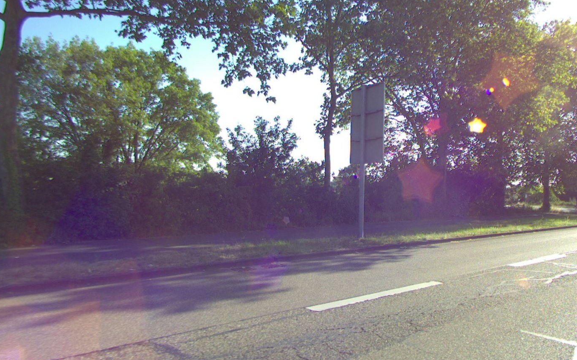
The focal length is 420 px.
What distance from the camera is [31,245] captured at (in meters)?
10.5

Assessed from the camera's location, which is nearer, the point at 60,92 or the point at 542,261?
the point at 542,261

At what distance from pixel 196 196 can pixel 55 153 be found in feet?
14.2

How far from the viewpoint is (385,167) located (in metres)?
28.8

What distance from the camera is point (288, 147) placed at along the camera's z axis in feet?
69.0

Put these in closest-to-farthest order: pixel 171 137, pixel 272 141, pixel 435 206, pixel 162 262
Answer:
pixel 162 262 → pixel 272 141 → pixel 435 206 → pixel 171 137

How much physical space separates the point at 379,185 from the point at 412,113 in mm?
5824

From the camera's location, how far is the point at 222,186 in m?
15.1

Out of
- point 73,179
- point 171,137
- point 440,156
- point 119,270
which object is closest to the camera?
point 119,270

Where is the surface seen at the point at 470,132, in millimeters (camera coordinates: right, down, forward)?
(13262, -3350, 29796)

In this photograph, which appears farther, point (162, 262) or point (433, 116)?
point (433, 116)

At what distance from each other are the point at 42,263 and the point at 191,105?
43.0 m

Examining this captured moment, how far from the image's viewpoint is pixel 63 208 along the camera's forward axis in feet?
38.2

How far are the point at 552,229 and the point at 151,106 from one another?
4547cm

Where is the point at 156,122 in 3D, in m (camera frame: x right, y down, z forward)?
(-16.66, -7.02, 54.71)

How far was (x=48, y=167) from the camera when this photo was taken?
467 inches

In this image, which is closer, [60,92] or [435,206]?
[435,206]

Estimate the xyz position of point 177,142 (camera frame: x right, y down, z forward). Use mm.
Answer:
(-12703, -4067, 49304)

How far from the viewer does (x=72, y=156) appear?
476 inches

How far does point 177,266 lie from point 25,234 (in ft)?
16.9

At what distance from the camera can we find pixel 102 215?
1217 cm

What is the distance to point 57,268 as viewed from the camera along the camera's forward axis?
25.7 feet

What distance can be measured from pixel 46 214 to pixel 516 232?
661 inches
